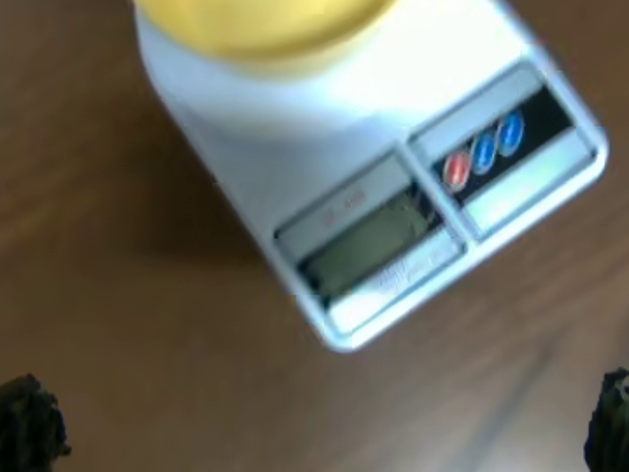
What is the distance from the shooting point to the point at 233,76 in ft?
0.772

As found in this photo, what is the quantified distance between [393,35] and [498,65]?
49 mm

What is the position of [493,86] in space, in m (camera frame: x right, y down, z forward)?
(0.080, -0.066, 0.249)

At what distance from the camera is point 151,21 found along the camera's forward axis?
197mm

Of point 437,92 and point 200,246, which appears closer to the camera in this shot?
point 437,92

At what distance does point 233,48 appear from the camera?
240mm

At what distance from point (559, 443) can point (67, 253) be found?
0.242m

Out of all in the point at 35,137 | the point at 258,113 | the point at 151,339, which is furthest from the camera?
the point at 35,137

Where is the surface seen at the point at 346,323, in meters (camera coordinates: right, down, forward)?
(0.014, 0.037, 0.245)

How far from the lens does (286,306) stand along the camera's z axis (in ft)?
0.868

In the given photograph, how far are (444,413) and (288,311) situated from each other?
0.083 m

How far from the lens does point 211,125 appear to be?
0.831 ft

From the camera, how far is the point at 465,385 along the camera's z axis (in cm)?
25.2

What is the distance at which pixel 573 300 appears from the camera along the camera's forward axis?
253 millimetres

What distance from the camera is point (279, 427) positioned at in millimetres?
257

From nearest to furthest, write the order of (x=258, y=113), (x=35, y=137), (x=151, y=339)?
(x=258, y=113)
(x=151, y=339)
(x=35, y=137)

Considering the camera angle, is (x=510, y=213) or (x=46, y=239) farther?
(x=46, y=239)

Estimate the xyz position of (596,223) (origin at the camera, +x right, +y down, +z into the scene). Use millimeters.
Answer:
(130, -6, 257)

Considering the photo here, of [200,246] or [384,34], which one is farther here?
[200,246]

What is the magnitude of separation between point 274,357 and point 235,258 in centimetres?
4.9

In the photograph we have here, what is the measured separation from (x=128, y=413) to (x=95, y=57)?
0.178 meters

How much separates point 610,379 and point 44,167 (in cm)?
28.0

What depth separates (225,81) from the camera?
242 millimetres
